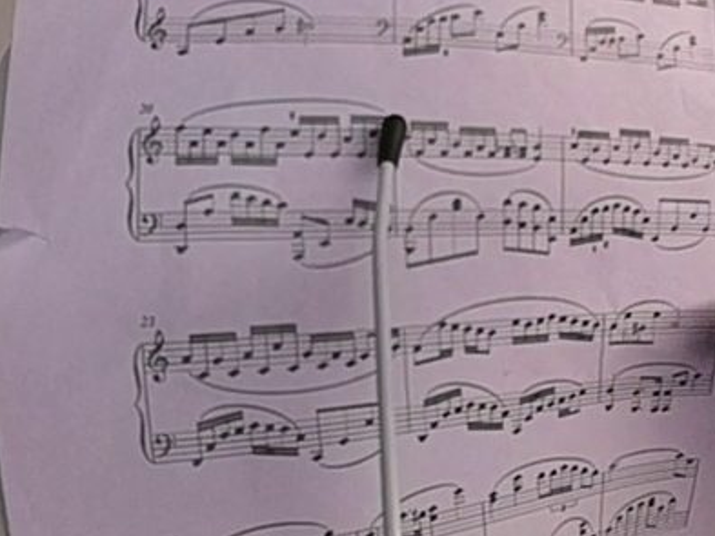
**What's the depth to point (x=355, y=496)? (Unit: centimeters)**
Around 12.7 centimeters.

**How far does point (x=608, y=189) lie from the point of view of this shot? (Unit: centimeters)**
Around 14.5 centimeters.

**I'd like the distance from the camera to point (x=277, y=280). (Unit: centimeters)**
Around 12.6 centimeters.

**Depth to point (x=581, y=208), please. (Unit: centimeters)**
Around 14.4 centimeters.

**Estimate depth: point (x=548, y=484). (Unit: centimeters)**
Around 14.3 centimeters.

**Estimate the real-world distance between point (x=357, y=84) and point (x=581, y=208). (Unit: centimeters)**
Around 6.2 centimeters.

